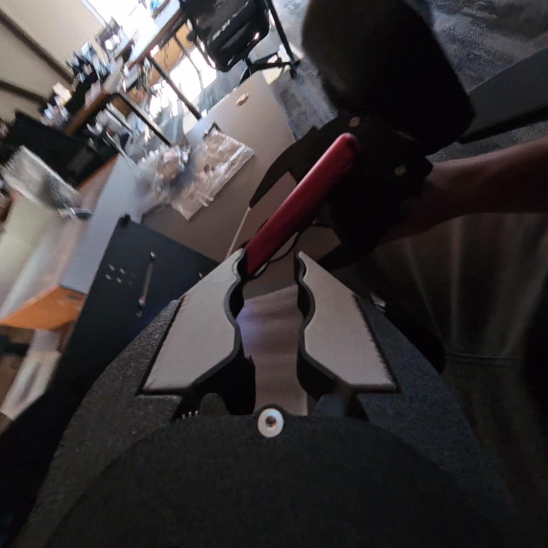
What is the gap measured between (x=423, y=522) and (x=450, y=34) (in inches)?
79.83

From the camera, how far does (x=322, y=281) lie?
105 millimetres

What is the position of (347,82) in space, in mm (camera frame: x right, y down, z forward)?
(23, -59, 71)

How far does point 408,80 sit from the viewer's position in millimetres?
71

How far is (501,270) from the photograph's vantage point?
0.246 m

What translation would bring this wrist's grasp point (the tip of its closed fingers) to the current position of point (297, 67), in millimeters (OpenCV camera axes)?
(200, -1742, 1800)

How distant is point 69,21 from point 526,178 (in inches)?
277.21

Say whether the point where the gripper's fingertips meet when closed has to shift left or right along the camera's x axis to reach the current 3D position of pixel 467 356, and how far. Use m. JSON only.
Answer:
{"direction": "right", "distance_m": 0.214}

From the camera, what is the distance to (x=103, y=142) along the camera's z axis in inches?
77.52

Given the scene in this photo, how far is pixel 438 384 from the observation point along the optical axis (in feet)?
0.208

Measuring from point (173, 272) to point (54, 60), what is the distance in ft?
22.889

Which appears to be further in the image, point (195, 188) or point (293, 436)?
point (195, 188)

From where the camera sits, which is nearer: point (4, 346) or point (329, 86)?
point (329, 86)

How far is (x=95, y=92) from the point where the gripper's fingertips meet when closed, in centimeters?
273.7

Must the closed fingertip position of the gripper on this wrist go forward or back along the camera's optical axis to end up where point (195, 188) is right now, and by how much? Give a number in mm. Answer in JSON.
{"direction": "forward", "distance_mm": 295}

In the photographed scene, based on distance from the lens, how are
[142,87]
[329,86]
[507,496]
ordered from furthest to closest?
[142,87], [507,496], [329,86]

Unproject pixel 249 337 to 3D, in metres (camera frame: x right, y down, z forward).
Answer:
(-0.026, 0.067, 0.243)

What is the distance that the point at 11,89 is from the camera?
4542mm

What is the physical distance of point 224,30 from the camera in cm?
162.2

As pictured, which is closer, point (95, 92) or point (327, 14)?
point (327, 14)

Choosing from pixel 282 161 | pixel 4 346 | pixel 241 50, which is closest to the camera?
pixel 282 161

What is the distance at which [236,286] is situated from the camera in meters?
0.100

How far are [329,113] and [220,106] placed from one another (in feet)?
3.989

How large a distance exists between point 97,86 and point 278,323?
282.3 centimetres

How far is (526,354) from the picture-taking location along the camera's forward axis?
0.211 metres

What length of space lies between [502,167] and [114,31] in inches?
203.91

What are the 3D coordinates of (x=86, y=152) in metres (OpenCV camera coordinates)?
(-1.517, -0.983, 1.862)
